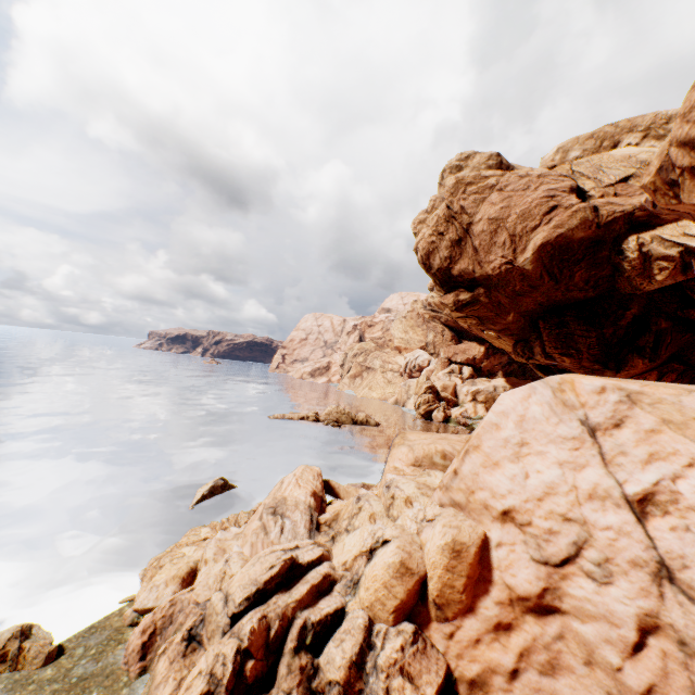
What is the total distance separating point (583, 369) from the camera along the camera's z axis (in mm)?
38688

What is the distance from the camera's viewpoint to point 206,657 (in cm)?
788

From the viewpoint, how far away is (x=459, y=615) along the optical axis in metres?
8.42

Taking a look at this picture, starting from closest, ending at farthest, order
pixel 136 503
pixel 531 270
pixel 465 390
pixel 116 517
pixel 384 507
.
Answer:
1. pixel 384 507
2. pixel 116 517
3. pixel 136 503
4. pixel 531 270
5. pixel 465 390

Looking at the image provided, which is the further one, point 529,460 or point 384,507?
point 384,507

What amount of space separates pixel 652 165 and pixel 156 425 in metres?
46.5

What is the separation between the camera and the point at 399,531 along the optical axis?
987cm

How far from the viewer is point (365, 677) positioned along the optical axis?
309 inches

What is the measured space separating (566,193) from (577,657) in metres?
35.3

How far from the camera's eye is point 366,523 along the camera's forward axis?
35.7 feet

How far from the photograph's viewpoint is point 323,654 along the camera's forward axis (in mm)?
8094

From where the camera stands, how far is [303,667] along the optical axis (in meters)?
7.82

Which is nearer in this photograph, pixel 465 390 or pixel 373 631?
pixel 373 631

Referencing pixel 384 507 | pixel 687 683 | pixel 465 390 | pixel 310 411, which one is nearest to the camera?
pixel 687 683

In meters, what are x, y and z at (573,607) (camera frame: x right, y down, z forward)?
(5.06, 5.81, 7.77)

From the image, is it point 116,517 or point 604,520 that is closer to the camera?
point 604,520

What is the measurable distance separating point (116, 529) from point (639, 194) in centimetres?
4665

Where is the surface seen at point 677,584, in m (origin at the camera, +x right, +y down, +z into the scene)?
(6.70, 4.82, 7.06)

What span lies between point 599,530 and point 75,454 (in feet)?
117

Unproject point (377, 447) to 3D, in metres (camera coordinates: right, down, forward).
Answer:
(3.60, 12.10, 41.88)

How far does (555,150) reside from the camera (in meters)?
42.8

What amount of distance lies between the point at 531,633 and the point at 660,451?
16.6 feet

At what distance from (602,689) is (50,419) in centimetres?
4934
